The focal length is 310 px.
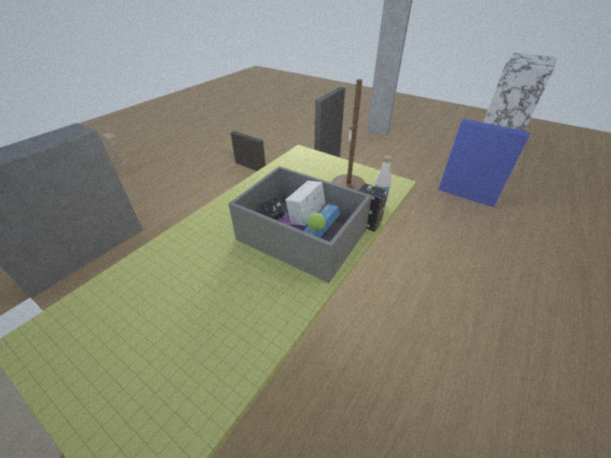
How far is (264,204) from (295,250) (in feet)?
0.842

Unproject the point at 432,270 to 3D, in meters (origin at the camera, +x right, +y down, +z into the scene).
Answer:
(0.916, 0.300, 2.220)

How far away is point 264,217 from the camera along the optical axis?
998 millimetres

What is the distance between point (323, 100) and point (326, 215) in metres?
1.655

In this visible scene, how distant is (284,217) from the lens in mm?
1151

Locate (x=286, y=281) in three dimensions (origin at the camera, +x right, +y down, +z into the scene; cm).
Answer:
(-6.2, 17.2, 101.5)

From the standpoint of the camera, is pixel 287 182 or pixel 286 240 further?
pixel 287 182

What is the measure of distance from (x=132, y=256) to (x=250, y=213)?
472 mm

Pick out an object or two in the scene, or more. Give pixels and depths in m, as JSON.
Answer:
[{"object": "box", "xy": [273, 209], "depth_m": 1.132}]

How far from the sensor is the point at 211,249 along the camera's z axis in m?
1.126

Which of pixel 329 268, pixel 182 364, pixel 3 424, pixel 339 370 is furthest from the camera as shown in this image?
pixel 339 370

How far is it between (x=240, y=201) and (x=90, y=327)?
0.582 metres

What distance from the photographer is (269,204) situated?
3.779 feet

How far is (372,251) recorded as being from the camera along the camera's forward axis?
236.6 centimetres

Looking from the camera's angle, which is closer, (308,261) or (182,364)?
(182,364)

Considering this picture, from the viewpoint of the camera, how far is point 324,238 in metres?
1.165

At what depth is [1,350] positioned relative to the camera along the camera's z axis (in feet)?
2.749

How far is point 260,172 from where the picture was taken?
1.531 m
